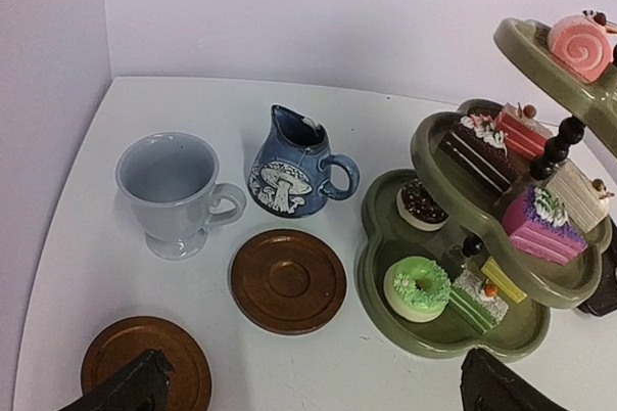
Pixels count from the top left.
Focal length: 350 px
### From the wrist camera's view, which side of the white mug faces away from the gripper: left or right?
Left.

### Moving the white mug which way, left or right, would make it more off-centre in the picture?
Left.

